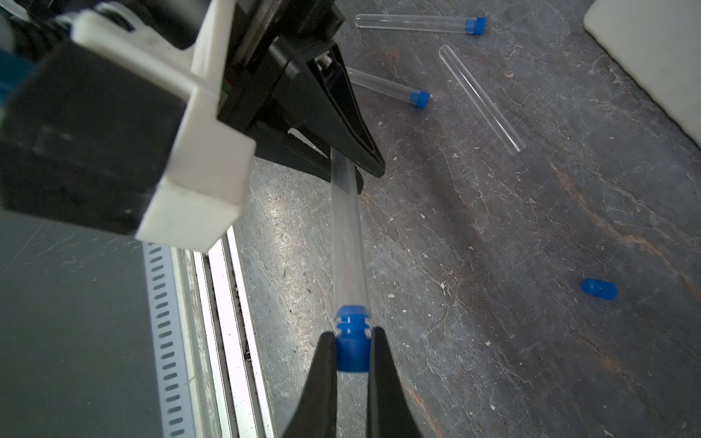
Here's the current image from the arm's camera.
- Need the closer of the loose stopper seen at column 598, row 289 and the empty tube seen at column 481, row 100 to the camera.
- The loose stopper.
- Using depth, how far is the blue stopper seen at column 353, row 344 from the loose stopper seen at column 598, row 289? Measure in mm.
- Around 275mm.
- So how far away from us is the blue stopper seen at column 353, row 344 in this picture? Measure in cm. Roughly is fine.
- Around 9cm.
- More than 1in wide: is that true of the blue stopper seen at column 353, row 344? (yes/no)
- No.
